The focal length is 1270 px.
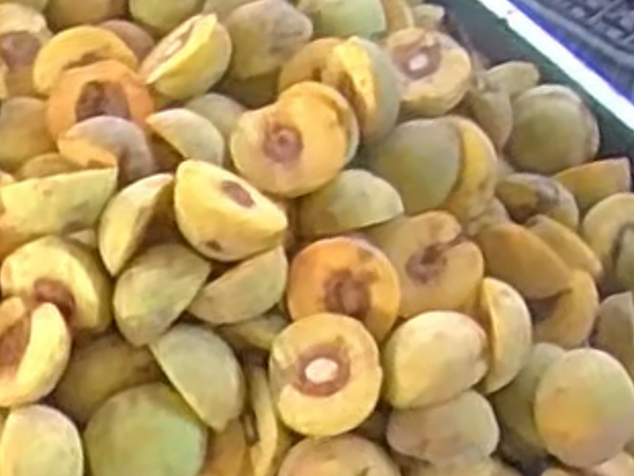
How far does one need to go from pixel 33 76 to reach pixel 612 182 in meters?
0.370

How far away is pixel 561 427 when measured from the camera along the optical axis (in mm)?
654

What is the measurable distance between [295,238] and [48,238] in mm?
137

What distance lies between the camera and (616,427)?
67.2 centimetres

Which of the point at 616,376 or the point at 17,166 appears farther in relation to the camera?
the point at 17,166

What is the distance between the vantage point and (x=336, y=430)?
2.096ft

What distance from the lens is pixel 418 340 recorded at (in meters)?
0.640

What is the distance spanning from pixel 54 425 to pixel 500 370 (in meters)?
0.226

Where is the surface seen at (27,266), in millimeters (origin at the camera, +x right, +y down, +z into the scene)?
(-154, 15, 682)

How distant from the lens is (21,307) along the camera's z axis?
67.1 cm

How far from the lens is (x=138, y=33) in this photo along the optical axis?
83.0cm

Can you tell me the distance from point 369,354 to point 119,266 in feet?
0.449

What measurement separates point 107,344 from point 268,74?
0.203 metres

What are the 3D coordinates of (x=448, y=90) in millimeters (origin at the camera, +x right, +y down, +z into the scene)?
(81, -90, 780)

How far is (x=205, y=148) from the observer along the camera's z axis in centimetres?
71.2

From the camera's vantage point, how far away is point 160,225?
2.152 ft

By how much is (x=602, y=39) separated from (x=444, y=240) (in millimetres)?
513

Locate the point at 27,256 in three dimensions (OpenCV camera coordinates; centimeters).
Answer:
(-15.4, 1.0, 68.4)

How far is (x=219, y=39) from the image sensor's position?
0.744 metres
